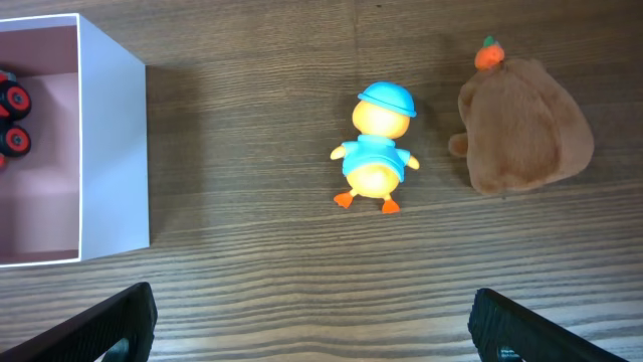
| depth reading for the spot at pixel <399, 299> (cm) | 30.9 |
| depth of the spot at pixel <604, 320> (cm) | 30.1 |
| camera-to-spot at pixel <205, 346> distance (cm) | 31.2 |
